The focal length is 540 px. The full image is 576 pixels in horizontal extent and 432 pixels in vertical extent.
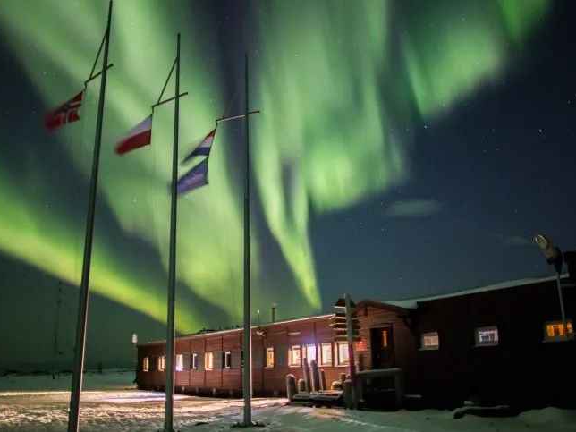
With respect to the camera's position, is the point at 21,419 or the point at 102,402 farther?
the point at 102,402

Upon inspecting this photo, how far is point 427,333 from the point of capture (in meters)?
22.3

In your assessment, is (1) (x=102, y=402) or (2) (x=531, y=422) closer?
(2) (x=531, y=422)

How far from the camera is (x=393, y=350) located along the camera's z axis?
23588 millimetres

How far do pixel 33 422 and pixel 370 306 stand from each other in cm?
1401

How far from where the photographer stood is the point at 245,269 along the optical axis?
56.3ft

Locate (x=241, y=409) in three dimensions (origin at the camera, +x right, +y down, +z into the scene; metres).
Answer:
(-2.02, 8.31, 23.40)

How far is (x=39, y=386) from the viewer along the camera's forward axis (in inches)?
2637

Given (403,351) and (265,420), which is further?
(403,351)

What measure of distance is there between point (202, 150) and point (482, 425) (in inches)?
484

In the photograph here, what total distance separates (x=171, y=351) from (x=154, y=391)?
114 feet

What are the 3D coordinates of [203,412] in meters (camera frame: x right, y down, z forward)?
(-3.45, 8.03, 22.23)

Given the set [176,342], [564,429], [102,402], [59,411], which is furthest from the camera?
[176,342]

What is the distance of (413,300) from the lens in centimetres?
2372

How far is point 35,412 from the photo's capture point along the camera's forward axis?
2113cm

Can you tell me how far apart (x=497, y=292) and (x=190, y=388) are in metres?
28.8

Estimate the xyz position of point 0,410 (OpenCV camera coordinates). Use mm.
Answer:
(-11567, 7850, 22010)

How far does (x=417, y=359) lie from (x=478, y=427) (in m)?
6.04

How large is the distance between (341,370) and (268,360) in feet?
24.0

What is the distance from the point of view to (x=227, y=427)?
16.6 m

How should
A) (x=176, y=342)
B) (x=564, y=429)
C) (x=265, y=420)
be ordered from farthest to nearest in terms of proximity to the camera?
(x=176, y=342) > (x=265, y=420) > (x=564, y=429)

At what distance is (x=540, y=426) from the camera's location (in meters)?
15.9

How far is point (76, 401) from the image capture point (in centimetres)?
1271
